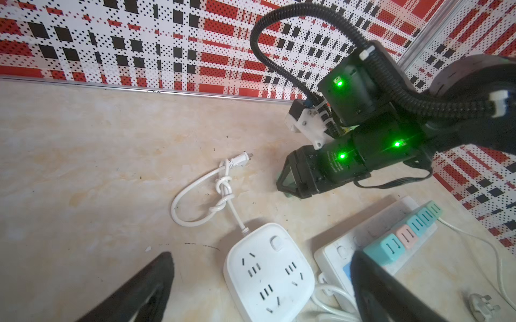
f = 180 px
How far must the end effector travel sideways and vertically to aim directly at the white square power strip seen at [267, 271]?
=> right by 9 mm / down by 127 mm
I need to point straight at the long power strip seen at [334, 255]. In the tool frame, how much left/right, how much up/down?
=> right by 108 mm / down by 150 mm
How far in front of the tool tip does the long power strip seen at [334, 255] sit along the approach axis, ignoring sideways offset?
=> approx. 116 mm
